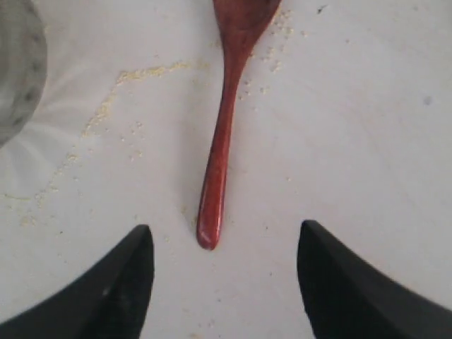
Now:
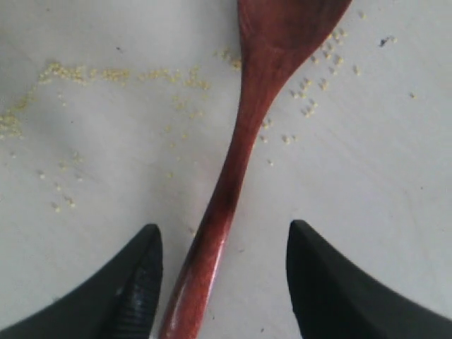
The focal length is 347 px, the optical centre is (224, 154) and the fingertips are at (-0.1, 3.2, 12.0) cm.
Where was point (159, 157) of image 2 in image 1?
[185, 118]
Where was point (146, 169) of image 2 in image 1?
[179, 127]
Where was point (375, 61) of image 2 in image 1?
[316, 24]
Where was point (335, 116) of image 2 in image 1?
[294, 67]
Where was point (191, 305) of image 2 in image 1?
[211, 206]
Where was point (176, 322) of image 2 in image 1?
[205, 220]
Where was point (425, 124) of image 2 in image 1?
[361, 59]
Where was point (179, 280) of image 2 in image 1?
[202, 189]
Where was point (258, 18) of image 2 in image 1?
[229, 16]
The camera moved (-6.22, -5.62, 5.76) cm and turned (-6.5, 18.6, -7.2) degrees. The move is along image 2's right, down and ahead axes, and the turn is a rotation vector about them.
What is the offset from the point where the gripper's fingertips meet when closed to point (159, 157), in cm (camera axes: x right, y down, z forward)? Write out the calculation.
In image 1: (185, 118)
Lens distortion: small
Without the rotation = (185, 118) rotated by (6.5, -18.6, 7.2) degrees = (68, 59)
Shift in y = 59 − 157 = -98 px
Pixels from centre = 59 − 154 = -95 px
Depth = (focal length × move down − pixels from centre × move ahead) ÷ shift = (347 × (-5.62) − (-95) × 5.76) ÷ (-98) = (-1950.14 − (-547.2)) ÷ (-98) = -1402.94 ÷ (-98) = 14.3 cm
Right of the camera = (x − centre x) × depth ÷ focal length = (159 − 224) × 14.3 ÷ 347 = -2.7 cm
Down from the camera = (y − centre y) × depth ÷ focal length = (157 − 154) × 14.3 ÷ 347 = 0.1 cm
Offset = (right, down, depth) − fingertips = (-2.7, 0.1, 14.3) − (-0.1, 3.2, 12.0) = (-2.6, -3.1, 2.3) cm
Is that point where the fingertips would close? no
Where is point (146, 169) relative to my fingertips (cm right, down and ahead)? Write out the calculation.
In image 1: (179, 127)
Lens distortion: small
Without the rotation = (179, 127) rotated by (6.5, -18.6, 7.2) degrees = (60, 68)
Shift in y = 68 − 169 = -101 px
Pixels from centre = 68 − 154 = -86 px
Depth = (focal length × move down − pixels from centre × move ahead) ÷ shift = (347 × (-5.62) − (-86) × 5.76) ÷ (-101) = (-1950.14 − (-495.36)) ÷ (-101) = -1454.78 ÷ (-101) = 14.4 cm
Right of the camera = (x − centre x) × depth ÷ focal length = (146 − 224) × 14.4 ÷ 347 = -3.2 cm
Down from the camera = (y − centre y) × depth ÷ focal length = (169 − 154) × 14.4 ÷ 347 = 0.6 cm
Offset = (right, down, depth) − fingertips = (-3.2, 0.6, 14.4) − (-0.1, 3.2, 12.0) = (-3.1, -2.6, 2.4) cm
Is that point where the fingertips would close? no
